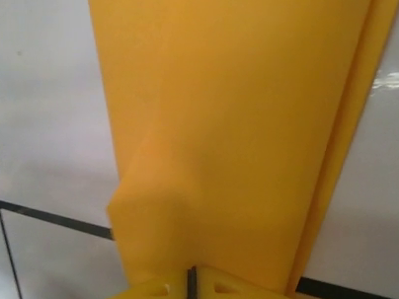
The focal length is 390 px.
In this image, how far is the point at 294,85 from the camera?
0.069m

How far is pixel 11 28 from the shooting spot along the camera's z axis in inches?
4.78

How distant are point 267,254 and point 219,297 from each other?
0.52 inches

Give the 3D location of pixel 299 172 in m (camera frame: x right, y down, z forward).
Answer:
(0.018, 0.004, 0.073)

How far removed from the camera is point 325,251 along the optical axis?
0.247ft

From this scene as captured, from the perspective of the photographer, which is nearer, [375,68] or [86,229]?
[375,68]

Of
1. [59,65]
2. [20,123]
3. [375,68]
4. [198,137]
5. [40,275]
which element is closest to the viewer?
[375,68]

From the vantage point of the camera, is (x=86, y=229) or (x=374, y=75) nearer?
(x=374, y=75)

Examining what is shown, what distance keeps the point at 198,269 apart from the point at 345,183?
0.124 ft

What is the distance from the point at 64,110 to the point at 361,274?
0.293 feet

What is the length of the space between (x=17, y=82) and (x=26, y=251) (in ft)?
0.230

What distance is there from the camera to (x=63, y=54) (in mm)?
109

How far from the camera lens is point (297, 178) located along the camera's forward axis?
0.073m

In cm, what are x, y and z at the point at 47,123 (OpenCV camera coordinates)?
(-4.8, -0.8, 12.2)

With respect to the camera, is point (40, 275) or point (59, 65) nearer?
point (59, 65)

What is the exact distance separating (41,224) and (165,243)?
69mm

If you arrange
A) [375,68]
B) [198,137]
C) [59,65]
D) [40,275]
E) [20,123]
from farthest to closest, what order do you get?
[40,275] > [20,123] > [59,65] > [198,137] > [375,68]

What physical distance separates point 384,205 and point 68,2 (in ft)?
0.292

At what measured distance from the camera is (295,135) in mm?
71

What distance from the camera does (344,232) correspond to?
0.072 m

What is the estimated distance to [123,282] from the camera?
11.9 cm

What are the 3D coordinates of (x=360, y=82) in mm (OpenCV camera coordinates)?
(26, -11, 64)

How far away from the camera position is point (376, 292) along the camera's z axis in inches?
2.80
